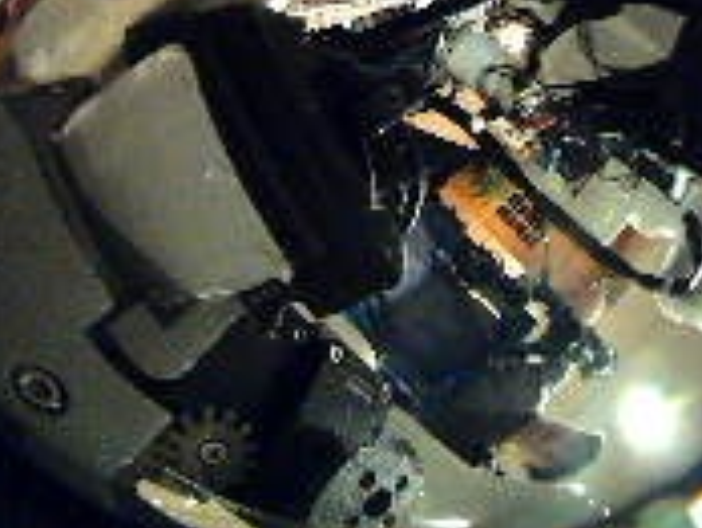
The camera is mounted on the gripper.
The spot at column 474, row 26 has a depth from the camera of 0.400 metres.
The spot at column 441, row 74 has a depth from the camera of 0.488 metres.
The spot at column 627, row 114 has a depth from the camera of 0.108 metres.
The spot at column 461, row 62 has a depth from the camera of 0.420 metres.
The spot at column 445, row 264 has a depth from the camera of 0.903 metres.
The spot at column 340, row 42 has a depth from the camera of 0.338 metres.
